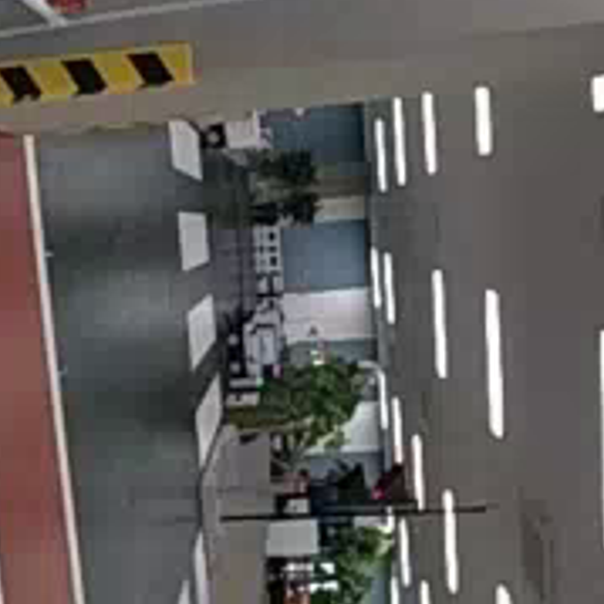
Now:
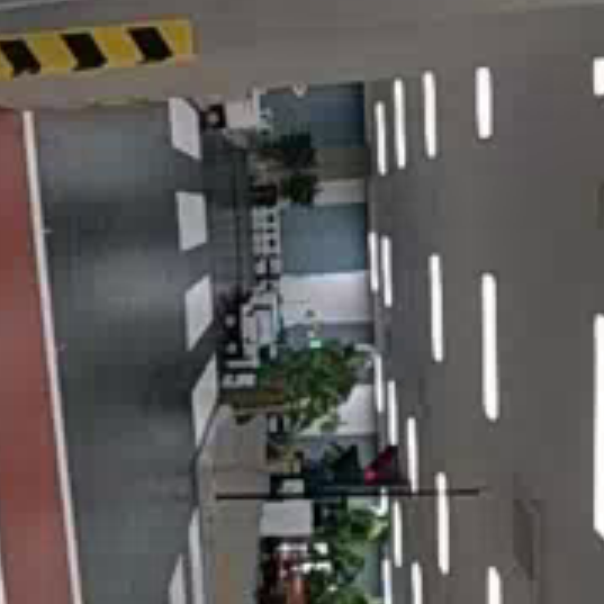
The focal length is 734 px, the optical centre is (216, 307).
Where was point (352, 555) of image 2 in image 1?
[359, 574]
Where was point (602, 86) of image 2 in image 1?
[601, 102]
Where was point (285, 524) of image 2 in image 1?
[290, 544]
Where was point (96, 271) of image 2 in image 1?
[97, 295]
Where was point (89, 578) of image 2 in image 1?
out of view
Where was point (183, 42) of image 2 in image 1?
[184, 66]
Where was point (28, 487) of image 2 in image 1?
[32, 514]
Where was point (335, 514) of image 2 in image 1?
[341, 533]
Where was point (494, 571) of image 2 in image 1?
[504, 589]
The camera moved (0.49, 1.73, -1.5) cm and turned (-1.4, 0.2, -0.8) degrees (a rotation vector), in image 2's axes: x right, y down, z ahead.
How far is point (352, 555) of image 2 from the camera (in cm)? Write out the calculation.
Match in image 1: (359, 574)
Lens distortion: small
Without the rotation = (359, 574) rotated by (1.4, -0.2, 0.8) degrees = (352, 556)
Parallax in y = 556 − 555 = 1 px, too small to triangulate
Depth by eye ≈ 1149.9 cm
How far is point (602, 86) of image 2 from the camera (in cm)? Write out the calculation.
Match in image 1: (601, 102)
Lens distortion: small
Without the rotation = (601, 102) rotated by (1.4, -0.2, 0.8) degrees = (603, 88)
Parallax in y = 88 − 86 = 2 px, too small to triangulate
Depth by eye ≈ 373.9 cm
